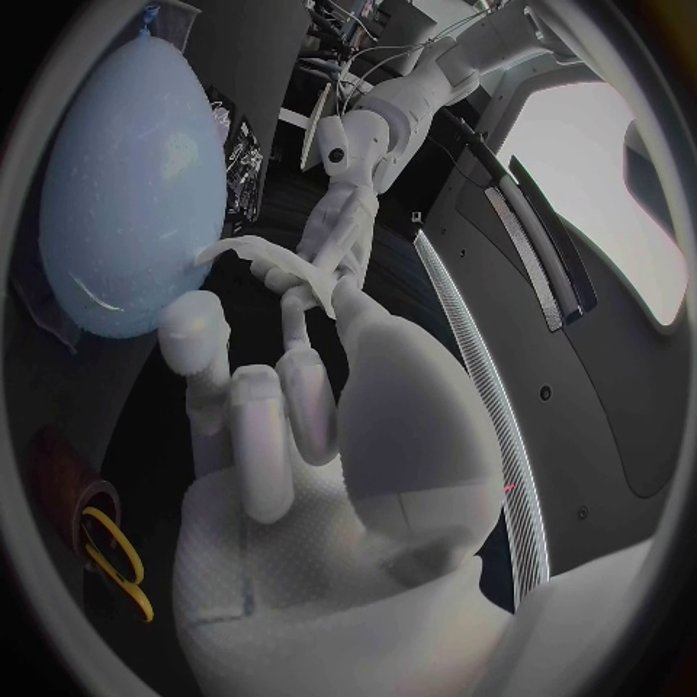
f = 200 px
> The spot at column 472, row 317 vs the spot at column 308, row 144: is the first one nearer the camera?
No.
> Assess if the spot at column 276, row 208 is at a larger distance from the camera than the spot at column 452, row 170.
No.
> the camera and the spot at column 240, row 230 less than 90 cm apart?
Yes.
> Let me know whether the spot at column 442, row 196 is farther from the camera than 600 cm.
No.
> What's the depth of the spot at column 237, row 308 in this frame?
Somewhere near 74 cm.
